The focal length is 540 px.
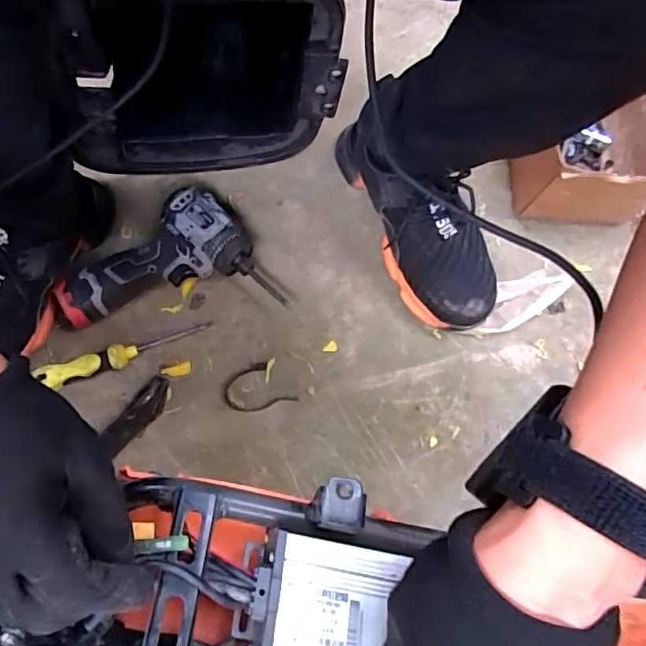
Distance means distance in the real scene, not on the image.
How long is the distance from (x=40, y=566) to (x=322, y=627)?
0.155 meters

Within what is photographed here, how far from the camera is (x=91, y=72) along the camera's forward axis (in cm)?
49.9

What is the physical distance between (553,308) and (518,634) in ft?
1.564

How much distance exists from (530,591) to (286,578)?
0.446 feet

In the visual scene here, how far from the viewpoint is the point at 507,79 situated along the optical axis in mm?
345

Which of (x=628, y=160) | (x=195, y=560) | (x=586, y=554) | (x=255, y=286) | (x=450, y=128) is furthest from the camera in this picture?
(x=628, y=160)

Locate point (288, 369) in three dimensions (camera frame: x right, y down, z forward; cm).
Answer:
(-4.2, 4.9, 58.0)

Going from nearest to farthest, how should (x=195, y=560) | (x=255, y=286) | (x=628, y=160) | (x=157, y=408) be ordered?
(x=195, y=560), (x=157, y=408), (x=255, y=286), (x=628, y=160)

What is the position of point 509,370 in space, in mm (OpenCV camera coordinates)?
(189, 49, 613)

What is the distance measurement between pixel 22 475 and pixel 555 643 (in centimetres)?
22.4

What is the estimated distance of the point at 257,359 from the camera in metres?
0.580

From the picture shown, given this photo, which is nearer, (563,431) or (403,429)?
(563,431)

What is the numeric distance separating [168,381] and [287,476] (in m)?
0.157

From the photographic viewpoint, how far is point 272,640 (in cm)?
28.8

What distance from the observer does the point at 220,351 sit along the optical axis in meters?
0.577

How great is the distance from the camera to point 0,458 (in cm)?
22.4

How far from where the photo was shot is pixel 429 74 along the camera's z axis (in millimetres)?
438

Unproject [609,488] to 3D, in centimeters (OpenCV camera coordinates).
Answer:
(9.5, 5.6, 20.6)

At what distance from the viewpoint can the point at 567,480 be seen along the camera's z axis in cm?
21.2

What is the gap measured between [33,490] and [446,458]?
17.00 inches

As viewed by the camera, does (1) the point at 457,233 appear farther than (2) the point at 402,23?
No

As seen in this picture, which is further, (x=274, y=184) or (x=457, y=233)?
(x=274, y=184)

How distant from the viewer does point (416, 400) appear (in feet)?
1.929
